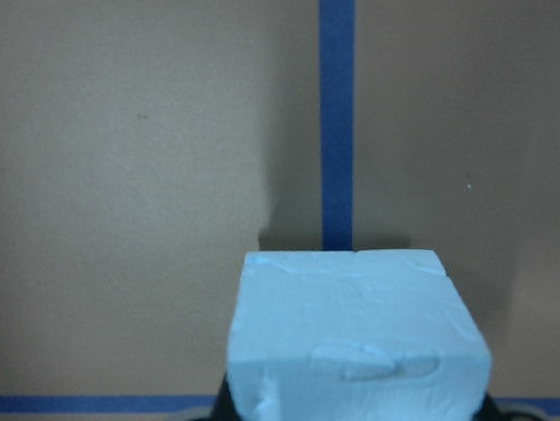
(1) Identify the one closer to the camera: pixel (76, 271) or pixel (241, 44).
Solution: Pixel (241, 44)
(2) distance camera pixel (150, 55)
Solution: 15.1 cm
(3) What's the depth to pixel (476, 8)?
Solution: 13.8 cm
(4) What depth does the camera see pixel (397, 399) at?
Solution: 10.8 cm
(5) How far away does pixel (383, 284) sit from the point where this was shot?
Solution: 13.1 cm
(6) In this picture, how far from the camera is pixel (85, 135)?
Solution: 16.4 cm
(7) How far do you reckon pixel (397, 399) is from pixel (150, 55)?
Solution: 11.4 cm
(8) Between pixel (85, 135) and pixel (241, 44), what's the distance?
Solution: 5.8 cm
